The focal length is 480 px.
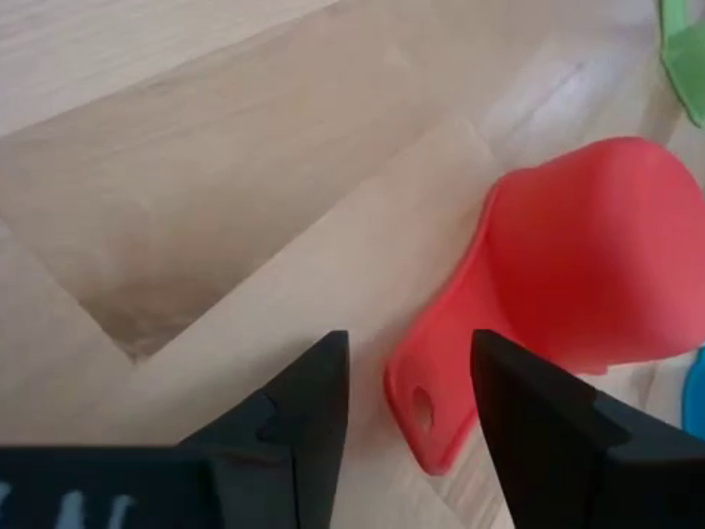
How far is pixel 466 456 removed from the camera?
0.387ft

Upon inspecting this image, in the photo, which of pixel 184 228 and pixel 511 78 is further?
pixel 511 78

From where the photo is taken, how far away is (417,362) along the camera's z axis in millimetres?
112

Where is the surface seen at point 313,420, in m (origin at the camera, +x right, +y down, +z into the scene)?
(-0.005, 0.022, 0.067)

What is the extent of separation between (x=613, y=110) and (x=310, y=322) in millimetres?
196

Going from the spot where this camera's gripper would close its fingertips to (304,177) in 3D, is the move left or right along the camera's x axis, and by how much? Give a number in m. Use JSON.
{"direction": "left", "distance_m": 0.023}

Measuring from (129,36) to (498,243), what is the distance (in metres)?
0.103

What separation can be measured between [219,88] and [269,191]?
23mm

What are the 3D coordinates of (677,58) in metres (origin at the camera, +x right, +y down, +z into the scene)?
(0.199, -0.126, 0.284)

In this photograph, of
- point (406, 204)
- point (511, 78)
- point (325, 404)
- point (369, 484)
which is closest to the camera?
point (325, 404)

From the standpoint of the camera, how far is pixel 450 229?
0.131 m

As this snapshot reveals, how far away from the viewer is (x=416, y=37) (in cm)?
14.1

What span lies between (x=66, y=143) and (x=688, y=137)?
0.321 metres

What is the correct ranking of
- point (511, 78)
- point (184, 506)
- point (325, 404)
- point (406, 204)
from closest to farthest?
point (184, 506) → point (325, 404) → point (406, 204) → point (511, 78)

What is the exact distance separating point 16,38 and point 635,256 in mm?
133

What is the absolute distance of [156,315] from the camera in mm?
82

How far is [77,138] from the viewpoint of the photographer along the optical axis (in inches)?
3.12

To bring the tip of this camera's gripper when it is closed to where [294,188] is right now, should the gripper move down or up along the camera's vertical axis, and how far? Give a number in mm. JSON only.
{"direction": "up", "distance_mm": 35}

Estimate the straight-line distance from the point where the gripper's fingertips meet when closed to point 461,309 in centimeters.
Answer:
2.4

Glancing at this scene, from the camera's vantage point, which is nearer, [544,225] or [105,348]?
[105,348]

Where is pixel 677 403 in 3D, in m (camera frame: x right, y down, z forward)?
(0.137, 0.059, 0.196)

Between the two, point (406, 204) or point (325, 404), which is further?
point (406, 204)

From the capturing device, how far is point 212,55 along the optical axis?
97 millimetres

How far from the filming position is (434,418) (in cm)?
11.1

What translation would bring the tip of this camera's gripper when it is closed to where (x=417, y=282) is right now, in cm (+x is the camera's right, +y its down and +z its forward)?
(0.4, -1.4, 1.1)

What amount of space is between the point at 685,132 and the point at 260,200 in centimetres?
28.8

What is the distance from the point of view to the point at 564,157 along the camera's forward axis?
13.7 cm
